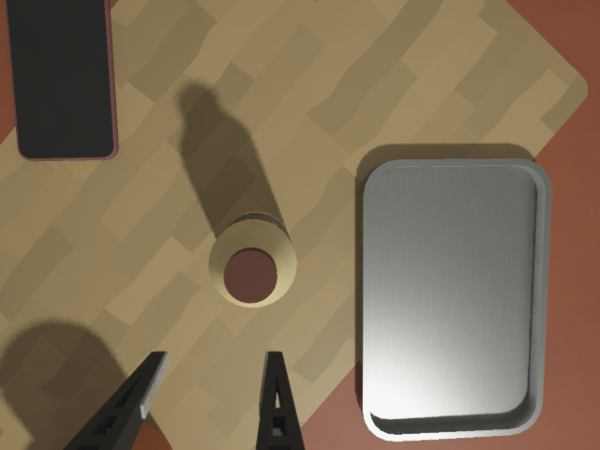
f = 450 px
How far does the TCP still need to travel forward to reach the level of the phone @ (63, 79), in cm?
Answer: It's 24.3 cm.
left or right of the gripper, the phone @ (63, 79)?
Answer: Hmm, left.
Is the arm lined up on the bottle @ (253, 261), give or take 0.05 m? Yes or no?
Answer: Yes.
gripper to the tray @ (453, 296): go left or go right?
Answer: Right, judging by the image.
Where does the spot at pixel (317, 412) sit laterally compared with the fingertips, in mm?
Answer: From here, 39 mm to the right.
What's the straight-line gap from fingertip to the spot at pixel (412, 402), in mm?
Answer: Roughly 308 mm.
